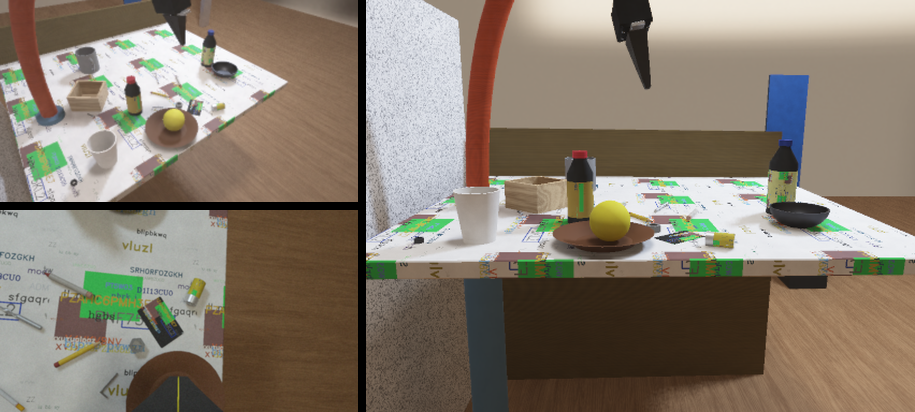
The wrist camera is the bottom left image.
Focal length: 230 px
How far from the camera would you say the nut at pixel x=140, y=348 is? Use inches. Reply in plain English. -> The nut at pixel x=140, y=348 sits 16.2 in from the camera.
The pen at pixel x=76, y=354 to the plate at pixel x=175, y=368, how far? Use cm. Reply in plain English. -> The estimated distance from the plate at pixel x=175, y=368 to the pen at pixel x=76, y=354 is 17.7 cm.
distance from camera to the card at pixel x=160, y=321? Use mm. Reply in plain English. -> From the viewpoint of this photo, the card at pixel x=160, y=321 is 438 mm away.
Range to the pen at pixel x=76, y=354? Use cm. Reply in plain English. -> Looking through the camera, the pen at pixel x=76, y=354 is about 39.5 cm away.
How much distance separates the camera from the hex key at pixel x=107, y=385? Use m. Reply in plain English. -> Along the camera's viewing axis, the hex key at pixel x=107, y=385 is 0.404 m out.
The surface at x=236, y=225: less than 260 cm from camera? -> yes
